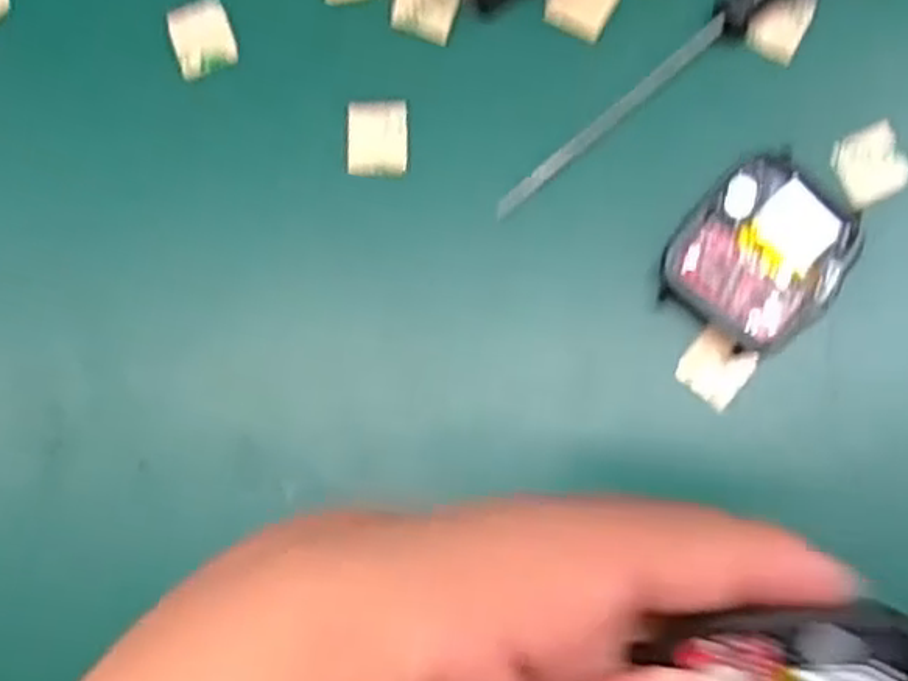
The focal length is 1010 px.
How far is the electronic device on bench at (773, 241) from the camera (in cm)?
25.2
